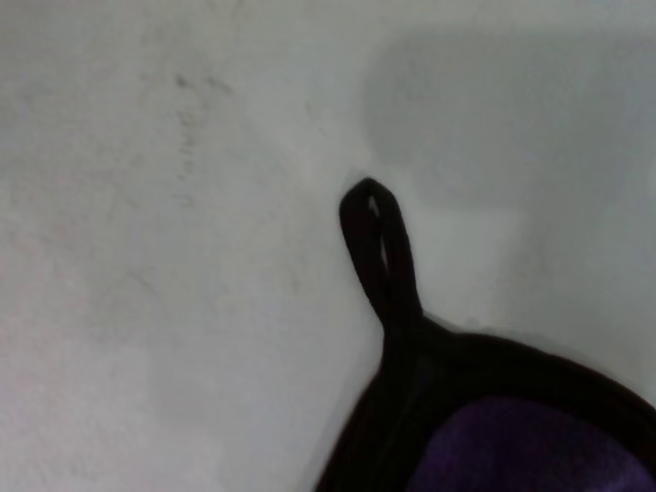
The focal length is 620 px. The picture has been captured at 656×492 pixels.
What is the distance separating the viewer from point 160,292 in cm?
18.7

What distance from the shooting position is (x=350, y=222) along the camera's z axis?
0.19 metres

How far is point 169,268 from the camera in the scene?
0.612ft

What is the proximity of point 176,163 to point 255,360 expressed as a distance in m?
0.06

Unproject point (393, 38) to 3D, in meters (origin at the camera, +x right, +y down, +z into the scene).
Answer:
(0.017, -0.062, 0.186)

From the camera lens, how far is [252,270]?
189 mm

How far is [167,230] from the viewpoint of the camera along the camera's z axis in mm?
186

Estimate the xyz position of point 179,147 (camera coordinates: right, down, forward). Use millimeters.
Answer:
(-46, -30, 184)

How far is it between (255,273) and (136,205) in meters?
0.04

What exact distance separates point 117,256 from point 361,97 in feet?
0.28

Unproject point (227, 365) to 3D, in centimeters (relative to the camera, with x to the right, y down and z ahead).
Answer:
(-3.3, 3.6, 19.1)

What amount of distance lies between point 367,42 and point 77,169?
0.305ft

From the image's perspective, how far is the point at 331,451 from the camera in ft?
0.64

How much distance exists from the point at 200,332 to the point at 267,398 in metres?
0.03

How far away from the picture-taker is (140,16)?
180 millimetres

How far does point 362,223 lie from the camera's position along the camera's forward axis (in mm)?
190

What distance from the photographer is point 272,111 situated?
0.608ft

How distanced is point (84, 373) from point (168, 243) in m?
0.05
